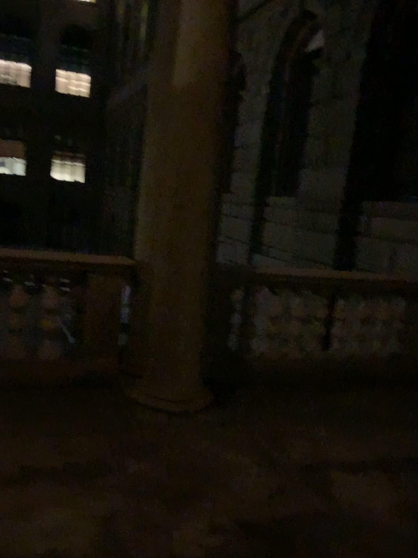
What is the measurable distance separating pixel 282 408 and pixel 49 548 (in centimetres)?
227

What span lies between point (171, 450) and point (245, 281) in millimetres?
1660

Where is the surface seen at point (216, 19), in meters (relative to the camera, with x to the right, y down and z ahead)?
(0.04, -1.59, 3.45)

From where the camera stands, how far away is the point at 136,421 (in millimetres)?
3767

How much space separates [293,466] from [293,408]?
3.16ft

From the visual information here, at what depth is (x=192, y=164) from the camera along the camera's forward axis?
358cm

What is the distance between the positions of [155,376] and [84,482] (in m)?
1.04

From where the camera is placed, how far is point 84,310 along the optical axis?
167 inches

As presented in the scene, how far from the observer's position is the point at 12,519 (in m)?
2.52

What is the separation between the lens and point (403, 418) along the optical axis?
429cm

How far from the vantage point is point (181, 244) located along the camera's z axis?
3.63 meters

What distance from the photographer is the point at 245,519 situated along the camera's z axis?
2708 mm

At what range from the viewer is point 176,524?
2608 millimetres

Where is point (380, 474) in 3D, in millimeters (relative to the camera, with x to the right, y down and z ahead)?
(1022, 1167, 3323)

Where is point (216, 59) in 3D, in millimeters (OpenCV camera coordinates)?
(45, -1353, 3464)

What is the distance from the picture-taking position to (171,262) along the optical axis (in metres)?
3.67
